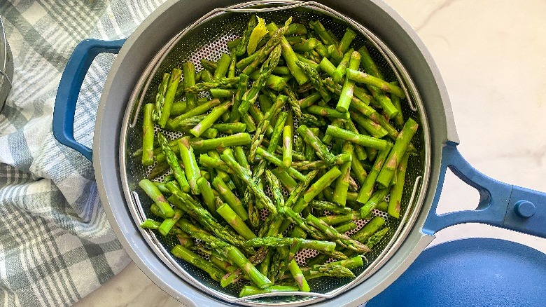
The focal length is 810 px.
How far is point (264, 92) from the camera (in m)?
0.651
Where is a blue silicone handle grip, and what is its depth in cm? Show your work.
Position in the image: (74, 88)
Opposite edges: (60, 141), (92, 39)
Apparent size = √((92 - 60)² + (141 - 39)²) = 107 px
Actual size ≈ 7.9 cm
Depth = focal length · actual size / apparent size = 810 · 7.9 / 107 = 59.8 cm
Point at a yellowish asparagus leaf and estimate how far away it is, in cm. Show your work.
Position in the image: (256, 36)
Opposite edges: (248, 55), (263, 19)
Apparent size = √((263 - 248)² + (55 - 19)²) = 39 px
Actual size ≈ 3.0 cm
Depth = focal length · actual size / apparent size = 810 · 3.0 / 39 = 62.3 cm
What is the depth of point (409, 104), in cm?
62.8
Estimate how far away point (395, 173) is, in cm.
62.6
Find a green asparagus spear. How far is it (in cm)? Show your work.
Position in the image: (290, 242)
Opposite edges: (246, 241), (334, 245)
Apparent size = √((334 - 246)² + (245 - 241)²) = 88 px
Actual size ≈ 6.8 cm
Depth = focal length · actual size / apparent size = 810 · 6.8 / 88 = 62.6 cm
